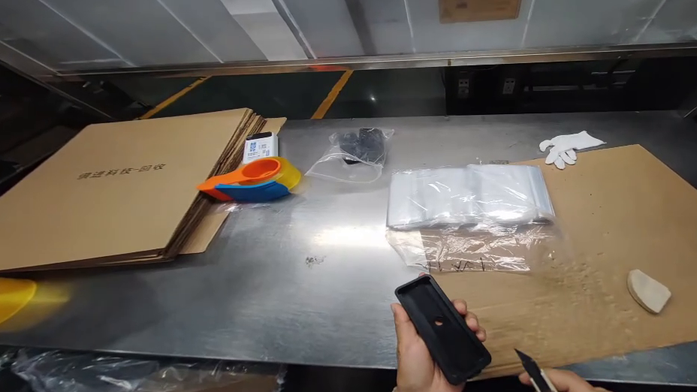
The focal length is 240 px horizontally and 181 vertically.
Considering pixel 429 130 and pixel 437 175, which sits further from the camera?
pixel 429 130

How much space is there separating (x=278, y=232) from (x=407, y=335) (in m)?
0.38

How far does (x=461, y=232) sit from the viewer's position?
38.2cm

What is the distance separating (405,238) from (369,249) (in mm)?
68

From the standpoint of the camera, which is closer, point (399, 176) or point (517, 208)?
point (517, 208)

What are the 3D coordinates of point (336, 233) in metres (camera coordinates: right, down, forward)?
(-0.016, 0.094, 0.493)

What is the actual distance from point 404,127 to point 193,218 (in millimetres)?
527

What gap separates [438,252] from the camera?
0.38m

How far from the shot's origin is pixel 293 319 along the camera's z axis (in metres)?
0.42

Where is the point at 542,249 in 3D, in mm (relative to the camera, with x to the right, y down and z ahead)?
(312, 120, 313)

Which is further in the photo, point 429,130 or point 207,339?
point 429,130

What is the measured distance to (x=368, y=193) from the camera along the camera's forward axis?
1.745ft

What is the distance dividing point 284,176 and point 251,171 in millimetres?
66

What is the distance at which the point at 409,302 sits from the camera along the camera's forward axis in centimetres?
26.3

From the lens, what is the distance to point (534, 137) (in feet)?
1.52

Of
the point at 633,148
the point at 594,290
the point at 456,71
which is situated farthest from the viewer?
the point at 456,71

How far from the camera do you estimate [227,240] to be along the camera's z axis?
0.58 metres

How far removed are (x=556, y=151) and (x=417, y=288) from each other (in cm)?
47.9

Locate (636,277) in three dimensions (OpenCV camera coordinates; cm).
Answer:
(40.6, 16.2, 22.6)

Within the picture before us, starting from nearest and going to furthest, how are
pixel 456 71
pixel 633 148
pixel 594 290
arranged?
pixel 594 290 < pixel 633 148 < pixel 456 71

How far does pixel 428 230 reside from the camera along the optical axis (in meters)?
0.41

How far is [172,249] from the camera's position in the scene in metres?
0.58

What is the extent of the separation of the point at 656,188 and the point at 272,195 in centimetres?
78.1
